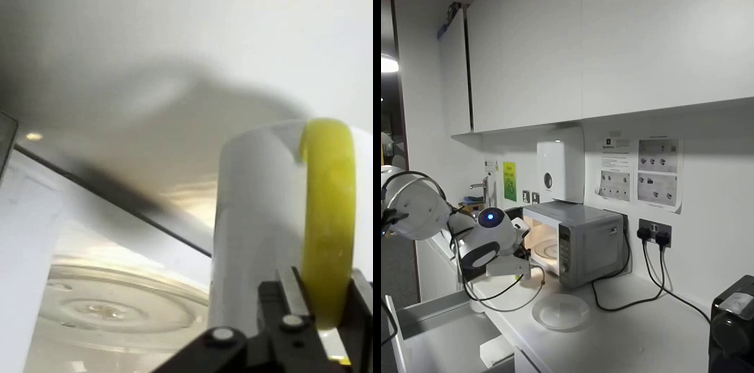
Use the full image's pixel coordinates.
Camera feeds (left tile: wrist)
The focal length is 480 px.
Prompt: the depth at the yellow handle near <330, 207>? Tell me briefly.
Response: Somewhere near 0.15 m.

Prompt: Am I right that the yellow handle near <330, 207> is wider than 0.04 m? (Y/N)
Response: N

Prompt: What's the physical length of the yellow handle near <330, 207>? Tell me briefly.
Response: 0.07 m or so.

